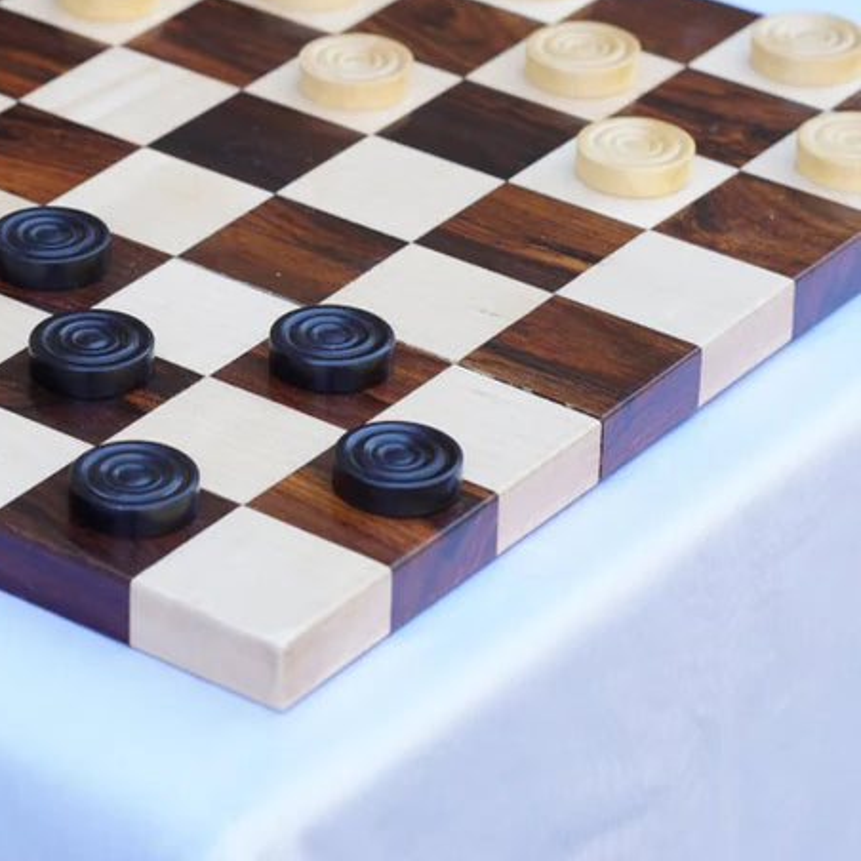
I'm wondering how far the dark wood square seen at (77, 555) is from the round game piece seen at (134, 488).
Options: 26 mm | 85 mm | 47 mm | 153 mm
26 mm
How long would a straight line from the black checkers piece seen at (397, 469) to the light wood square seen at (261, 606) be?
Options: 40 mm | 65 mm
65 mm
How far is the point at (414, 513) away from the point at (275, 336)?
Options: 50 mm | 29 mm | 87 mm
87 mm
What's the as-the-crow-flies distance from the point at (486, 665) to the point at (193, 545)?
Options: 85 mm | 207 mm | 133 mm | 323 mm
85 mm
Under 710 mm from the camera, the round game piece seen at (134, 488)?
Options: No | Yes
No
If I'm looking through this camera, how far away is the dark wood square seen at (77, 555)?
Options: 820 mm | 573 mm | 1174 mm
1174 mm
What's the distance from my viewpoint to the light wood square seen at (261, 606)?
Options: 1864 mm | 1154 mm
1154 mm
